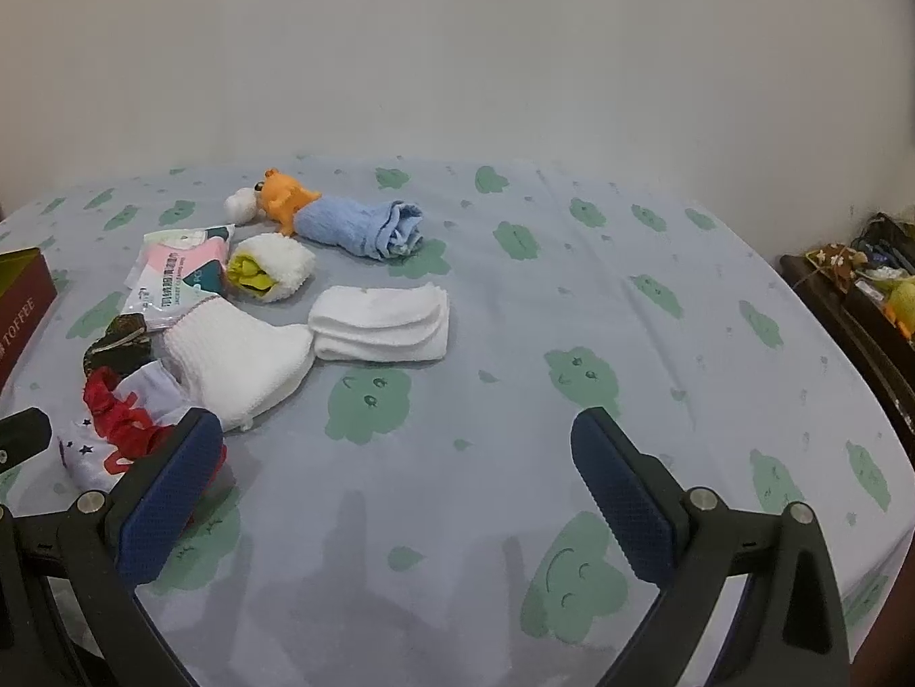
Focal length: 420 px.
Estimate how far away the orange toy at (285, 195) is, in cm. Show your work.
Real span ~ 4.5 cm
Opposite edges: (268, 219), (296, 180)
Span in the image = sqrt((296 - 268)**2 + (219 - 180)**2) = 48 px
Distance = focal length * real span / span in the image = 420 * 4.5 / 48 = 39.4 cm
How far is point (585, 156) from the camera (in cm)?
54.9
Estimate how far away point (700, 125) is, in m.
0.49
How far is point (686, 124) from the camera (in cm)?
49.5
